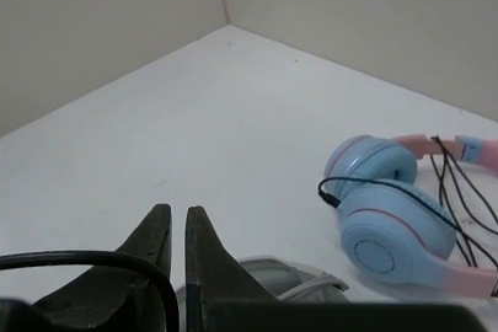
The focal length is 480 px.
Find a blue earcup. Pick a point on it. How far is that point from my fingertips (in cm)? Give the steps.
Where the fingertips would meet: pixel (178, 217), depth ≈ 14.9 cm
Blue earcup: pixel (390, 233), depth ≈ 35.6 cm
Forward = object depth − fingertip depth = 35.6 − 14.9 = 20.7 cm
Right of the fingertips ≈ 14.9 cm
Down from the fingertips ≈ 3.9 cm
Distance = √(forward² + right² + down²) = √(20.7² + 14.9² + 3.9²) = 25.8 cm
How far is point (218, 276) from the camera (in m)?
0.090
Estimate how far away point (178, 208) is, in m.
0.532
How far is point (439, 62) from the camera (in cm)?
54.8
